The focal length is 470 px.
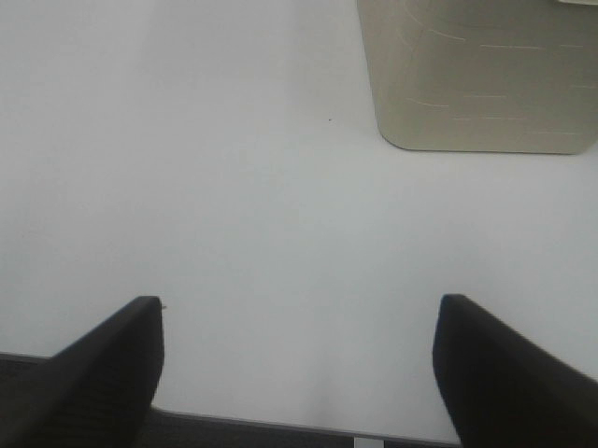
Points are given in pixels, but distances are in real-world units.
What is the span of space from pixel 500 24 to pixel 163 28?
0.347 meters

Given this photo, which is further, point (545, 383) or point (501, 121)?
point (501, 121)

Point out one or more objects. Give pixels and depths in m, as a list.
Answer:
- beige bin [476, 75]: 0.359 m
- bare white table [234, 186]: 0.403 m

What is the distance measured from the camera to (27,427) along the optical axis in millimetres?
64

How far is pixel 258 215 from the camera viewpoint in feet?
1.278

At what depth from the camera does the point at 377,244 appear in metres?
0.382

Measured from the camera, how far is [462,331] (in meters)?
0.104

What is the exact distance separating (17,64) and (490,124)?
1.475ft

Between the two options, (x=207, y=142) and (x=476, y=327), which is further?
(x=207, y=142)

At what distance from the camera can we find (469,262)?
1.242 feet

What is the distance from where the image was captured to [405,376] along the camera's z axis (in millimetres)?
326

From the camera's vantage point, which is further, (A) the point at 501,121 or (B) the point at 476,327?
(A) the point at 501,121

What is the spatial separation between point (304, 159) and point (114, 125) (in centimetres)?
17.6

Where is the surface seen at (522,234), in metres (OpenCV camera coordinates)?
(0.188, 0.023, 0.397)

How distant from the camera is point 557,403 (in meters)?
0.072

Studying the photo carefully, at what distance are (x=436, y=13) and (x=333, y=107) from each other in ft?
0.517

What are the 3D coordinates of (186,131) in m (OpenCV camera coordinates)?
(-0.104, -0.071, 0.433)

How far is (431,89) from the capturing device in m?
0.372
